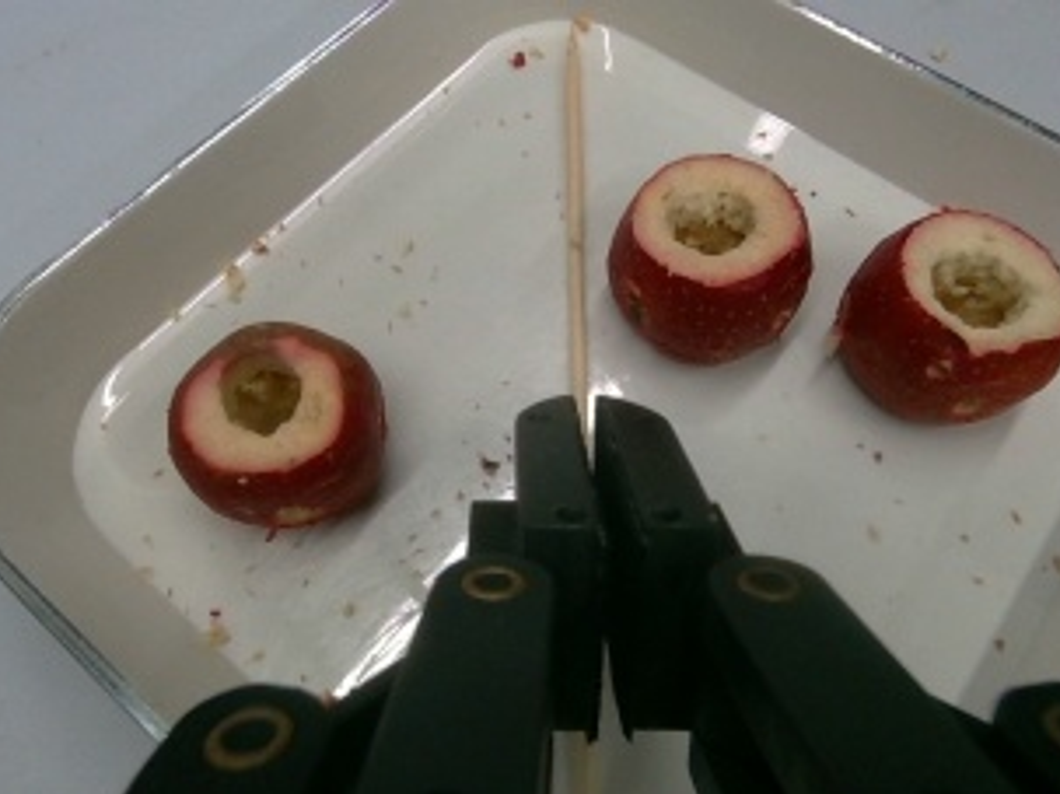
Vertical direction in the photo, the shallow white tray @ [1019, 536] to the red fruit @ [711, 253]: up.
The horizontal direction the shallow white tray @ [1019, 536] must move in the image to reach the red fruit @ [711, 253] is left.
